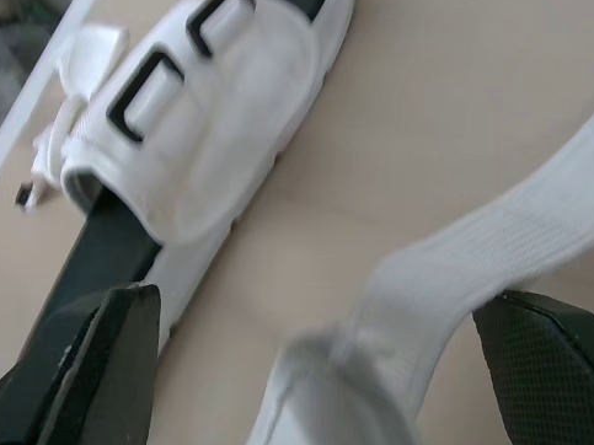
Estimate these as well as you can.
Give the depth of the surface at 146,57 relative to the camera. 16.9 cm from the camera.
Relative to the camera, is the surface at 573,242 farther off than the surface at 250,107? no
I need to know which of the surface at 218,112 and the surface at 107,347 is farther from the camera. the surface at 218,112
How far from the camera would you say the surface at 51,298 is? Maybe 23.6 cm.
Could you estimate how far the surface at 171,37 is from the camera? Roughly 19.0 cm.
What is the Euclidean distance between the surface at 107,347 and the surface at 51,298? I'd say 19.7 cm.
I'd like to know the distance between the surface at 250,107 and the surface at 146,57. 4.6 cm
